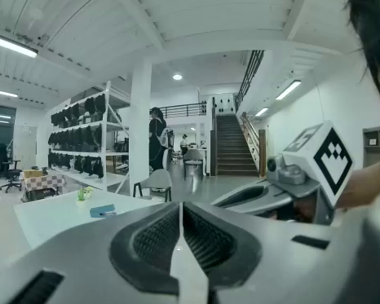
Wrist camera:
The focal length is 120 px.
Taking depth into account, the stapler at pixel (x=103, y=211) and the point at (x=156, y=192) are 181.7cm apart.
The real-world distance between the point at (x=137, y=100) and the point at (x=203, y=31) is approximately 154.0cm.
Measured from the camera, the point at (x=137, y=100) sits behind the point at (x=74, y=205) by 121.2cm.
